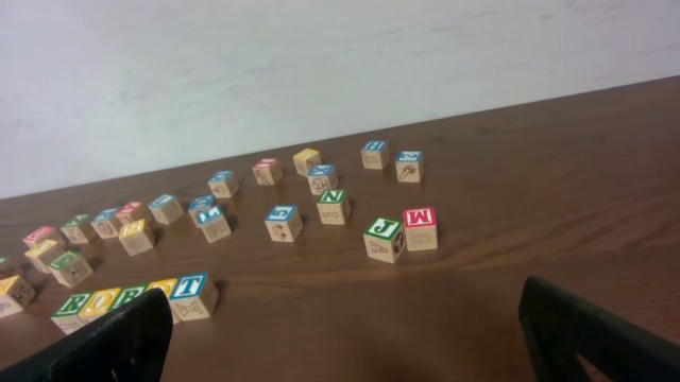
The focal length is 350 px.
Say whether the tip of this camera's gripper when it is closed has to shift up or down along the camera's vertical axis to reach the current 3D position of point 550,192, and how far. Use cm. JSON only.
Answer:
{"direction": "up", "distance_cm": 3.1}

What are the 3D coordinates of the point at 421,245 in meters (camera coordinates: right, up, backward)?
(0.083, -0.055, -0.336)

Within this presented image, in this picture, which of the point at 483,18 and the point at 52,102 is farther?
the point at 52,102

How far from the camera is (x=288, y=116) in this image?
60.4 cm

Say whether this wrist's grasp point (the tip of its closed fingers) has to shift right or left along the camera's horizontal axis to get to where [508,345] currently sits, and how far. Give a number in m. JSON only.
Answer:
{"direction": "right", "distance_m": 0.122}

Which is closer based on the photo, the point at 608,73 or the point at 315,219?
the point at 315,219

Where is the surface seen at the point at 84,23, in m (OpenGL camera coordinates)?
(-0.399, 0.263, -0.541)

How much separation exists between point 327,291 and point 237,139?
1.317ft

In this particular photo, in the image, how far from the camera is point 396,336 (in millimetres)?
267

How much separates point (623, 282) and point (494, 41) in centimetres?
39.8

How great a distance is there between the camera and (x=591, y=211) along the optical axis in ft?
1.10

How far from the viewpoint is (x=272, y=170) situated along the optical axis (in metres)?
0.52

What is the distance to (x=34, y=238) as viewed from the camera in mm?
472

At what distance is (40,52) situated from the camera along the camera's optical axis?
566mm

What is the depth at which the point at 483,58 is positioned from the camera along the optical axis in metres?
0.54

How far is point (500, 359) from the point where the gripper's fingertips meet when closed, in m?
0.20

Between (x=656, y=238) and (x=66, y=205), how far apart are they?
835 millimetres

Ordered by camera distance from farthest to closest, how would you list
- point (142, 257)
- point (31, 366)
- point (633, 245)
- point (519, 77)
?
1. point (519, 77)
2. point (142, 257)
3. point (633, 245)
4. point (31, 366)

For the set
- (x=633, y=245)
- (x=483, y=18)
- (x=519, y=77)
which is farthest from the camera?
(x=519, y=77)

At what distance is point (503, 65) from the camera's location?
0.54 m

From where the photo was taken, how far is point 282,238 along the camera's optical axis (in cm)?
39.6

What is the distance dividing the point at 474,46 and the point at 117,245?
597 millimetres

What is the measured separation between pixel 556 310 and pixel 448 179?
36.6 centimetres

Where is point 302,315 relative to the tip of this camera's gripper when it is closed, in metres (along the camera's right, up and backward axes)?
(-0.030, -0.077, -0.209)

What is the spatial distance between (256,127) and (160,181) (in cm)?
19.8

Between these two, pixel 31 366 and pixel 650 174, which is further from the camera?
pixel 650 174

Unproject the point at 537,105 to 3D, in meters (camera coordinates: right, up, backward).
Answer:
(0.326, 0.136, -0.556)
